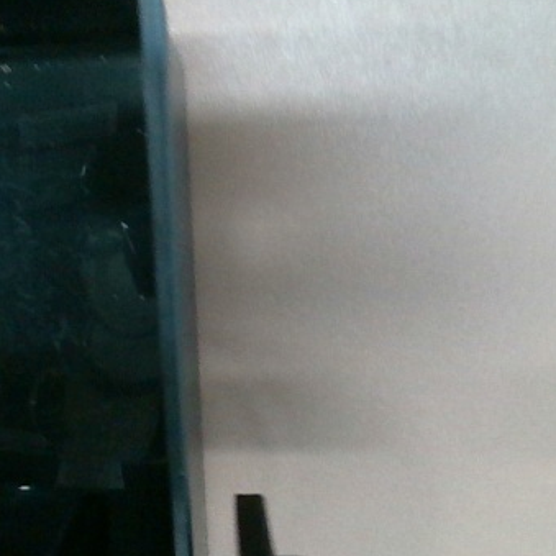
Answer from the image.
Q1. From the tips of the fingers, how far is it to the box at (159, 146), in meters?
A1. about 0.101 meters

